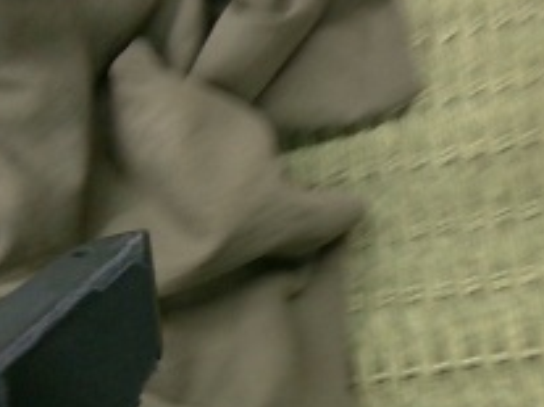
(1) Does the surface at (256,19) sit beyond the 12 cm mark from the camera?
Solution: Yes.
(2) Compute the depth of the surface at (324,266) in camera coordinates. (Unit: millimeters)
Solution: 214 mm.
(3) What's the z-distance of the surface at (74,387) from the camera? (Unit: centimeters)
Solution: 7.4 cm.
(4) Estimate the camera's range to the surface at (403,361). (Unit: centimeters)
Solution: 19.5 cm.
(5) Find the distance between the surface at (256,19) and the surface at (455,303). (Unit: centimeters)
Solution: 13.3 cm.
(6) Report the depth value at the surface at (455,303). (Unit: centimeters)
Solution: 19.5 cm.
